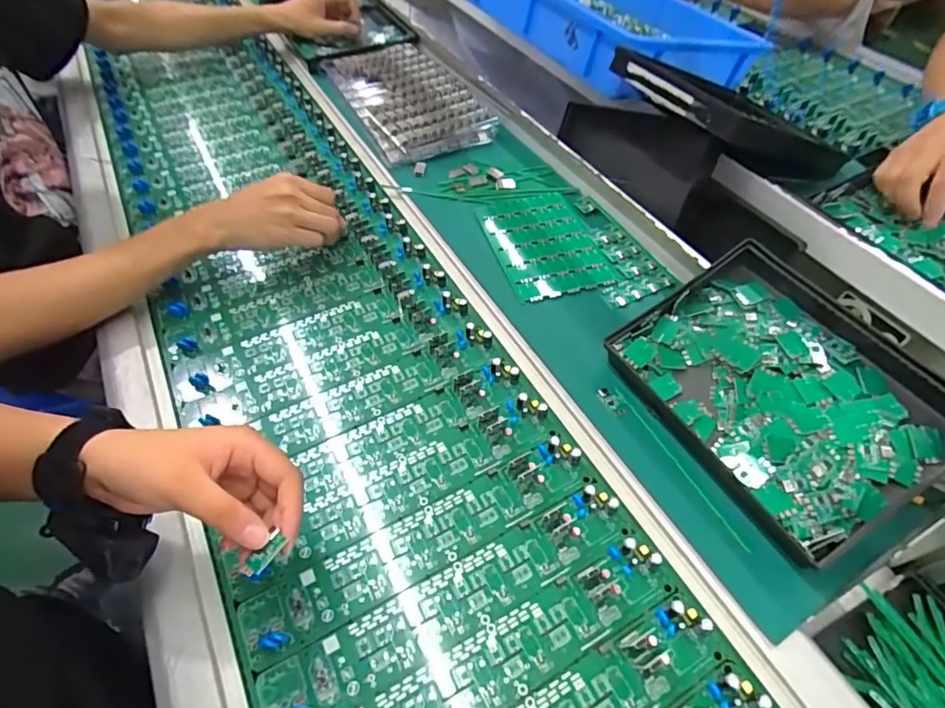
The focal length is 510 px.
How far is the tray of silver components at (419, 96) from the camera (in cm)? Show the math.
Opposite edges: (320, 67), (497, 123)
Real size ≈ 27.8 cm
Size in pixels = sqrt((497 - 320)^2 + (123 - 67)^2) = 186 px
Distance from the camera = focal length * real size / size in pixels = 510 * 27.8 / 186 = 76.2 cm
